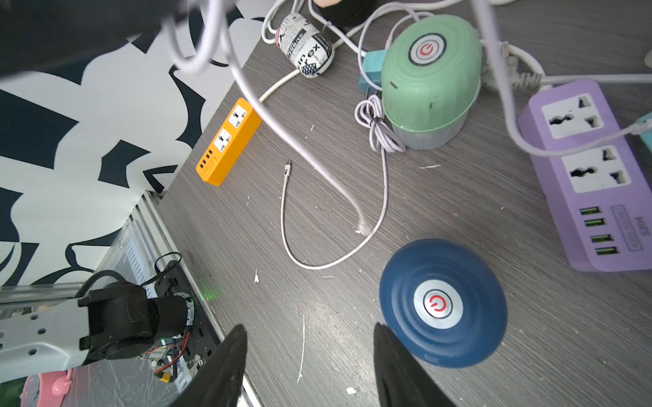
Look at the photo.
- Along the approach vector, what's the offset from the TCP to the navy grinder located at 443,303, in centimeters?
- about 4.7 centimeters
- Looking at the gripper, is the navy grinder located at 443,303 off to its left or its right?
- right
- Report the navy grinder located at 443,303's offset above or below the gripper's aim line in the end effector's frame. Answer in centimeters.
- 3.5 centimeters down
